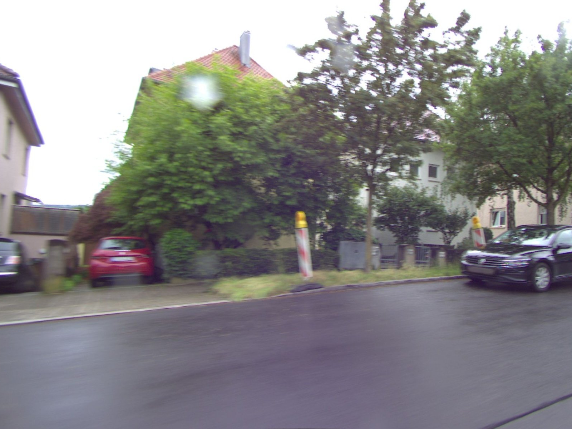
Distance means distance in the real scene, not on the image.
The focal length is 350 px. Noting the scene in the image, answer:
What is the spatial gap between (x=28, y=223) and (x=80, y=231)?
19.5ft

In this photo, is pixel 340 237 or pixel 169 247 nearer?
pixel 169 247

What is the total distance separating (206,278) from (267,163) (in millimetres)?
4093

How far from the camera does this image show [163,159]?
972cm

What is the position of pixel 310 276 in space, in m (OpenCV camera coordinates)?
(0.57, 1.39, 8.12)

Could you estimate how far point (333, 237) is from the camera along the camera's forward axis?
43.3ft

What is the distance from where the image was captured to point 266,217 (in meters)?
11.6

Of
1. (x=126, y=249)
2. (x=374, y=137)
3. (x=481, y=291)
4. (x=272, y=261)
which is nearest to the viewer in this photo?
(x=481, y=291)

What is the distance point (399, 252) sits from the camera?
14.3 m

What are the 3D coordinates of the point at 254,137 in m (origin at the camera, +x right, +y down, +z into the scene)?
(-0.96, -2.32, 11.08)

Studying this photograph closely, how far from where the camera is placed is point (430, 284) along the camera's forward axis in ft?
27.4

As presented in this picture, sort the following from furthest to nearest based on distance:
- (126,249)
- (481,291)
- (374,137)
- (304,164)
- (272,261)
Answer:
(304,164) > (272,261) > (126,249) > (374,137) > (481,291)

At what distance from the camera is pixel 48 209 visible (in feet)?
58.7

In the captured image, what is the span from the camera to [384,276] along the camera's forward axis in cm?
883

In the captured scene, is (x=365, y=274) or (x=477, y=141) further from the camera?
(x=477, y=141)

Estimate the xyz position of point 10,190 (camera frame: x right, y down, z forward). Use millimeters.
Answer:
(-12695, -1061, 17059)

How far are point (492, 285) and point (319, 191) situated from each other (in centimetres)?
627

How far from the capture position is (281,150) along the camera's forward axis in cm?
1165

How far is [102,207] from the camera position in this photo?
13.5 meters

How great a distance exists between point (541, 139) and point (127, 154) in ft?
49.6

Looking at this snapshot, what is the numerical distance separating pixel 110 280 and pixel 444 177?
19513 mm

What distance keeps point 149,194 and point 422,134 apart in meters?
7.80

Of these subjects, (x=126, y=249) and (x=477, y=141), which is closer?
(x=126, y=249)
